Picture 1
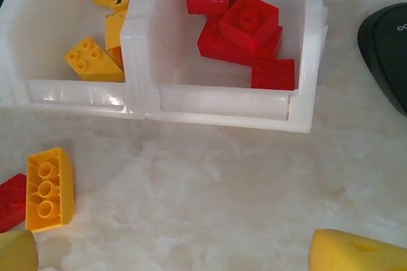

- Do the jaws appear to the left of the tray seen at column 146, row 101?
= No.
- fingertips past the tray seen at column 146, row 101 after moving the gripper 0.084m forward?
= No.
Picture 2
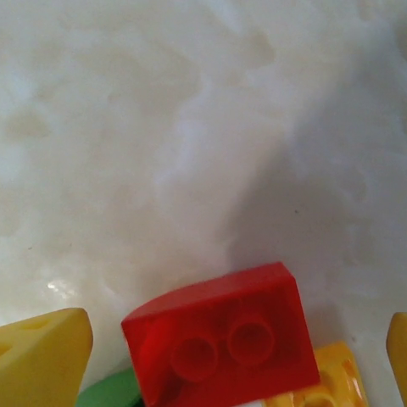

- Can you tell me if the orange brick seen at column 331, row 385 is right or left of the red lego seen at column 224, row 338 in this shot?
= right
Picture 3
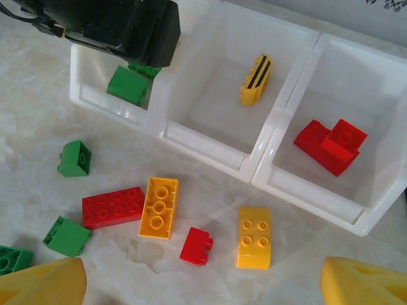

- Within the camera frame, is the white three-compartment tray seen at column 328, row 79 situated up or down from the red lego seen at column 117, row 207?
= up
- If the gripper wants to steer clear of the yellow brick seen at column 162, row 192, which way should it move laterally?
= right
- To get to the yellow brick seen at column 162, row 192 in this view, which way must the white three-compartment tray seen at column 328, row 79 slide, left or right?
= left
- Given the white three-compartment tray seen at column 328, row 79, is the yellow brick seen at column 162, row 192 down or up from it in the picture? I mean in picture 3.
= down
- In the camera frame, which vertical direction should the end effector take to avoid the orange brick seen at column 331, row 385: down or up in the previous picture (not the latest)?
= up
